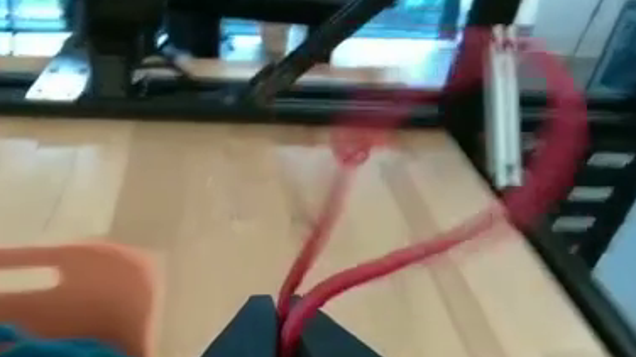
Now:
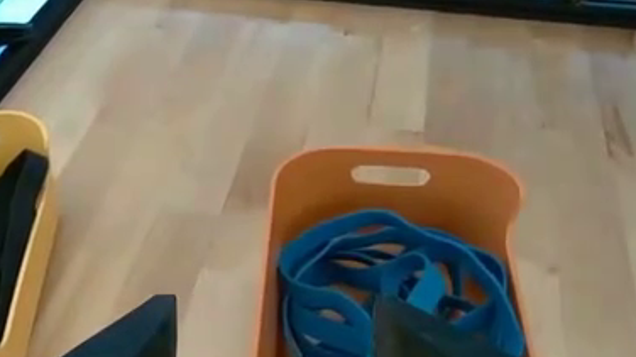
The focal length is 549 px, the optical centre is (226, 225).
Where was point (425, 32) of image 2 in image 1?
[125, 140]
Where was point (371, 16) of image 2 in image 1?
[70, 128]
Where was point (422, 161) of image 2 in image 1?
[48, 258]
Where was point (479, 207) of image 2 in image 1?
[121, 303]
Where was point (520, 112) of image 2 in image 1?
[210, 206]
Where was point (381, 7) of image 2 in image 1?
[82, 119]
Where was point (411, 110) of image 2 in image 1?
[98, 215]
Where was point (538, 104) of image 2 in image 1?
[229, 197]
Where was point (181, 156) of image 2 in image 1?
out of view
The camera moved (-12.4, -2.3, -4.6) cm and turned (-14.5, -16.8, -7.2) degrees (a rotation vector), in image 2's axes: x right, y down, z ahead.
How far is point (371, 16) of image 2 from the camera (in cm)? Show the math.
Match in image 1: (70, 128)
Lens distortion: small
With the camera's turn undone = (70, 128) rotated by (14.5, 16.8, 7.2) degrees = (252, -29)
Shift in x = 252 − 371 = -119 px
Pixels from centre = 252 − 226 = 26 px
Depth = (focal length × move right − pixels from centre × move ahead) ÷ shift = (549 × (-12.4) − 26 × (-4.6)) ÷ (-119) = (-6807.6 − (-119.6)) ÷ (-119) = -6688 ÷ (-119) = 56.2 cm
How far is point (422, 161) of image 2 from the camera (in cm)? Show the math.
Match in image 1: (48, 258)
Lens distortion: small
With the camera's turn undone = (48, 258) rotated by (14.5, 16.8, 7.2) degrees = (219, 107)
Shift in x = 219 − 422 = -203 px
Pixels from centre = 219 − 226 = -7 px
Depth = (focal length × move right − pixels from centre × move ahead) ÷ shift = (549 × (-12.4) − (-7) × (-4.6)) ÷ (-203) = (-6807.6 − 32.2) ÷ (-203) = -6839.8 ÷ (-203) = 33.7 cm
